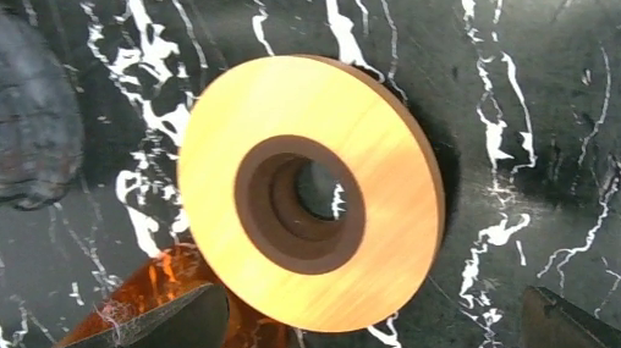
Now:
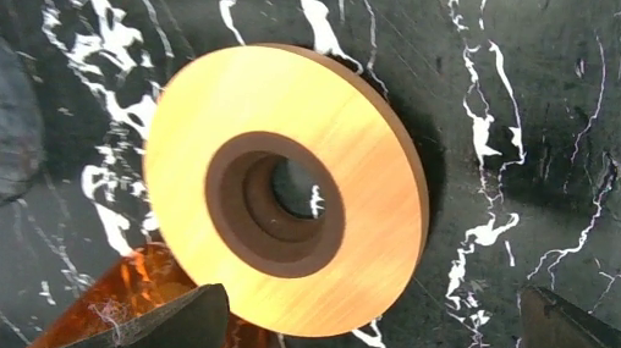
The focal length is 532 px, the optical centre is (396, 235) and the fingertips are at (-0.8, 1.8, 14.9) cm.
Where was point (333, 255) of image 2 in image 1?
[352, 253]
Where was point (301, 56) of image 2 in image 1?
[327, 65]
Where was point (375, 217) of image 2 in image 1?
[393, 218]
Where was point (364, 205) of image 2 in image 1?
[383, 206]
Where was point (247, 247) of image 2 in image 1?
[272, 245]
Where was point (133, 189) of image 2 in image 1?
[164, 193]
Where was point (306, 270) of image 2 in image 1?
[327, 267]
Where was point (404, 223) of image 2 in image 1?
[420, 223]
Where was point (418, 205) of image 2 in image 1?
[435, 206]
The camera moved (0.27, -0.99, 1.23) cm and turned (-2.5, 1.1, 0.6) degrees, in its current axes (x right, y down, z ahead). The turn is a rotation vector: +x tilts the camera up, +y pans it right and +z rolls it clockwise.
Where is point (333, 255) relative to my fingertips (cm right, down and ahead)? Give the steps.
Match in image 1: (352, 253)
Lens distortion: small
Corrected for the turn = (352, 253) rotated by (2.5, -1.1, -0.6) degrees = (342, 230)
Parallax in y = 230 - 255 = -25 px
Pixels from centre = 230 - 235 = -5 px
Depth = (focal length × move down - pixels from centre × move ahead) / parallax = (532 × (-0.99) - (-5) × 1.23) / (-25) = (-526.68 - (-6.15)) / (-25) = -520.53 / (-25) = 20.8 cm
Right of the camera = (x - centre x) × depth / focal length = (333 - 396) × 20.8 / 532 = -2.5 cm
Down from the camera = (y - centre y) × depth / focal length = (255 - 235) × 20.8 / 532 = 0.8 cm
From the fingertips = (right, down, depth) - fingertips = (-2.5, 0.8, 20.8) - (-0.8, 1.8, 14.9) = (-1.7, -1.0, 5.9) cm
If I closed now, would that point be between the fingertips? no
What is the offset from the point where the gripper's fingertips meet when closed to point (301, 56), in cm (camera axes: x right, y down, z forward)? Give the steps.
Match in image 1: (327, 65)
Lens distortion: small
Corrected for the turn = (327, 65) rotated by (2.5, -1.1, -0.6) degrees = (314, 39)
Parallax in y = 39 - 56 = -17 px
Pixels from centre = 39 - 235 = -196 px
Depth = (focal length × move down - pixels from centre × move ahead) / parallax = (532 × (-0.99) - (-196) × 1.23) / (-17) = (-526.68 - (-241.08)) / (-17) = -285.6 / (-17) = 16.8 cm
Right of the camera = (x - centre x) × depth / focal length = (301 - 396) × 16.8 / 532 = -3.0 cm
Down from the camera = (y - centre y) × depth / focal length = (56 - 235) × 16.8 / 532 = -5.7 cm
From the fingertips = (right, down, depth) - fingertips = (-3.0, -5.7, 16.8) - (-0.8, 1.8, 14.9) = (-2.2, -7.5, 1.9) cm
If I closed now, would that point be between the fingertips? no
